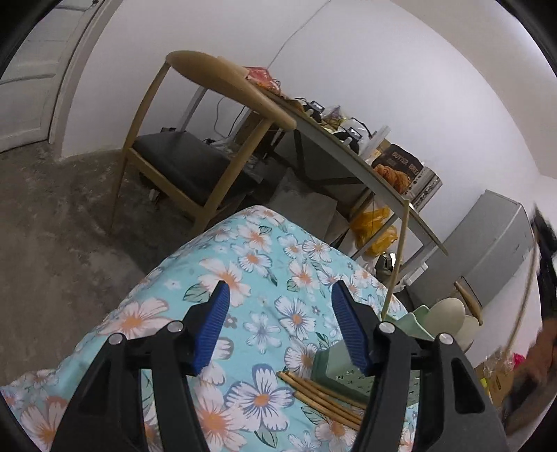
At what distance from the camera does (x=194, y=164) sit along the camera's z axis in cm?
60.6

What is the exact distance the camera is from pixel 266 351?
0.671 ft

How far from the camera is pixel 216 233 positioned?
316 mm

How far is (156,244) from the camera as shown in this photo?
0.79 metres

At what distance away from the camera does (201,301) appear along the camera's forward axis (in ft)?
0.64

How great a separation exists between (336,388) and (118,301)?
2.202 feet

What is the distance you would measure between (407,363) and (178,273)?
0.733ft

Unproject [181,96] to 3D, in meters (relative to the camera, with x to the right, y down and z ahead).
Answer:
(-0.701, -0.990, 1.182)

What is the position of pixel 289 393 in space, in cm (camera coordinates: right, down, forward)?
(1.0, 16.6, 17.8)

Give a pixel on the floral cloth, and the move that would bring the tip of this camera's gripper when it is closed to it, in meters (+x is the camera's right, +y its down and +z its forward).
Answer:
(250, 264), offset (-0.040, 0.008, 0.166)

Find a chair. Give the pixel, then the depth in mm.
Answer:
(195, 146), 710 mm

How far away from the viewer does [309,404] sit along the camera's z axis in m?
0.17

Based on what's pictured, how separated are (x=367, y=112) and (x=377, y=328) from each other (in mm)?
2061

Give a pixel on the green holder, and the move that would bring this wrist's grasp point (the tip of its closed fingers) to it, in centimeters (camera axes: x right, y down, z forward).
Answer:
(351,375), offset (8.0, 12.2, 5.8)

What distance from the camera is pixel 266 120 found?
402 mm

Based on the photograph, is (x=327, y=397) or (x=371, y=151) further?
(x=371, y=151)

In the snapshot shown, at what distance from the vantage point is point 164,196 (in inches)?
40.61

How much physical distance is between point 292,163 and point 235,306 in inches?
62.16

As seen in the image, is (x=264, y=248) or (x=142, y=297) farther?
(x=264, y=248)

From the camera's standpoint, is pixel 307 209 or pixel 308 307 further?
pixel 307 209
